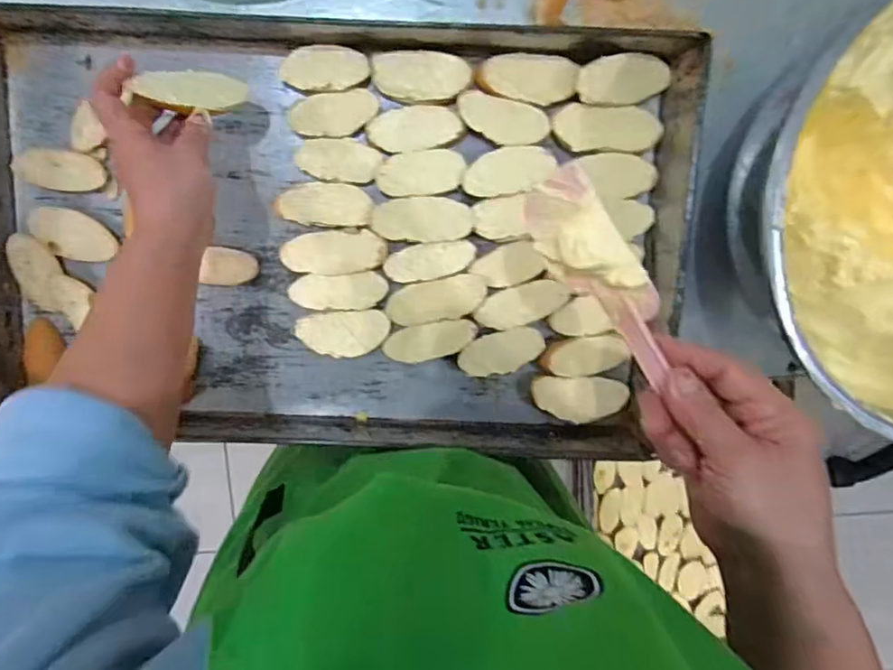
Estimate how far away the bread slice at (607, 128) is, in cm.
50.5
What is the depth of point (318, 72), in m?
0.494
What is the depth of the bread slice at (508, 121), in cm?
50.1
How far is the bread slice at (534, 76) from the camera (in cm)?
49.5
